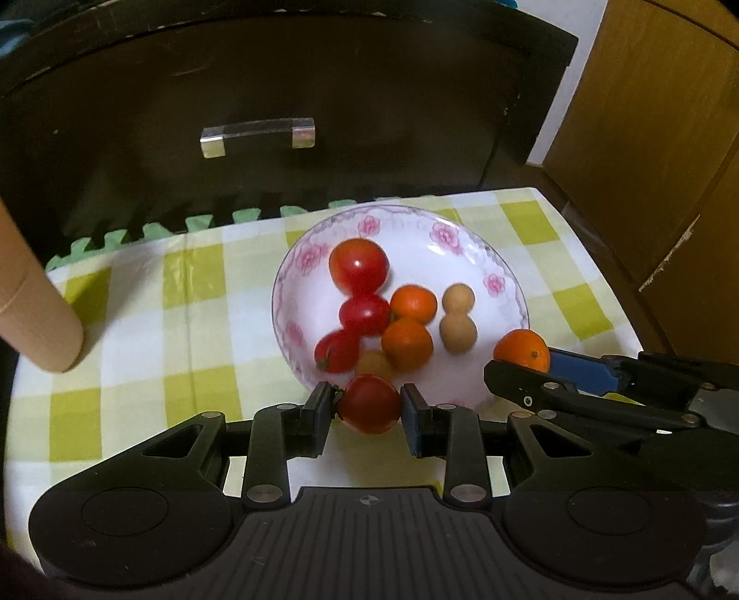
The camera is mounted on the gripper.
[request] point 593,145 vs point 444,186, which is further away
[reply] point 593,145
[request] From the camera, how far is point 192,205?
[reply] approx. 27.9 cm
[request] How far is the bowl at 462,230 from me, looking through this camera? If something is missing from the image, reply "skip".
[reply] approx. 27.6 cm
